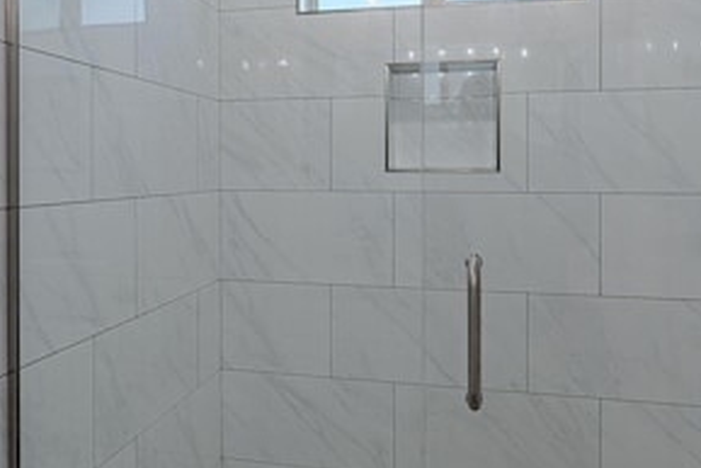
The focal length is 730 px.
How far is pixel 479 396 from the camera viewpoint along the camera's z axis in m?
1.38

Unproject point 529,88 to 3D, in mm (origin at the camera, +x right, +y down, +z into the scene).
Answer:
(318, -265, 1312)

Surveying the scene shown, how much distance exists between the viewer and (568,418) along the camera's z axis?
54.9 inches

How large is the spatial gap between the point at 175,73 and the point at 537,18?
2.25 feet

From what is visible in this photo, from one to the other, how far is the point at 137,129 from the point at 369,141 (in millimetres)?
454

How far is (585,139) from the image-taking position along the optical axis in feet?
4.35

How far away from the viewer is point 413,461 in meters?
1.42

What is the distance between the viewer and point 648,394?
4.58ft

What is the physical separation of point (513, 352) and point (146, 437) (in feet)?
2.41

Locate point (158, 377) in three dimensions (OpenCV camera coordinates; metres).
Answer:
(-0.39, 0.28, 1.46)

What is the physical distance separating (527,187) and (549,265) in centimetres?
15

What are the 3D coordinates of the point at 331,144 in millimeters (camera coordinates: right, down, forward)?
(-40, -176, 1386)

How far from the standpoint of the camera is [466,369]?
138 centimetres

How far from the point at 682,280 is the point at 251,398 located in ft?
2.77

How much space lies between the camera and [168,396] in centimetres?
147

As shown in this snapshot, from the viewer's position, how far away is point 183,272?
144 cm

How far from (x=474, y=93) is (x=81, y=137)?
0.74 m

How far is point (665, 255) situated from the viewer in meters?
1.38
